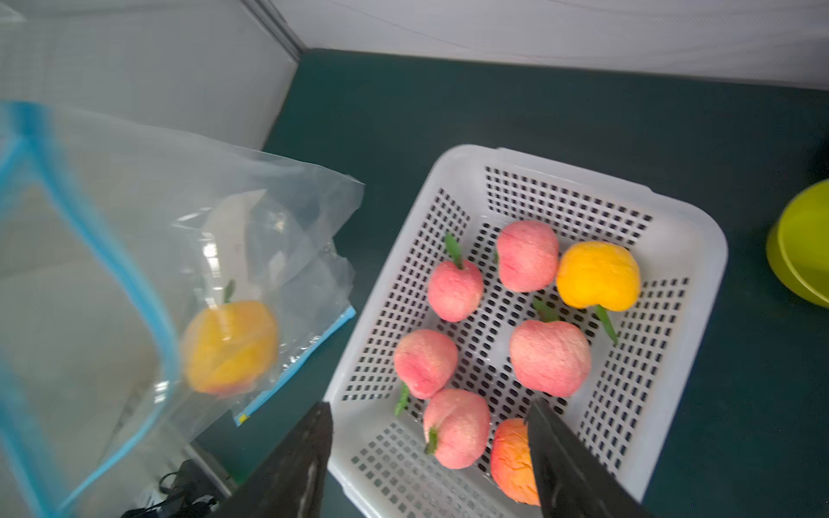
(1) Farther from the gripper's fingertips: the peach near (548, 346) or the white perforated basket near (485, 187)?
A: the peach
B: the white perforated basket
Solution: B: the white perforated basket
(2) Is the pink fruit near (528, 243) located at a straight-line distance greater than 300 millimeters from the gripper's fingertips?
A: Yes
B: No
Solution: B: No
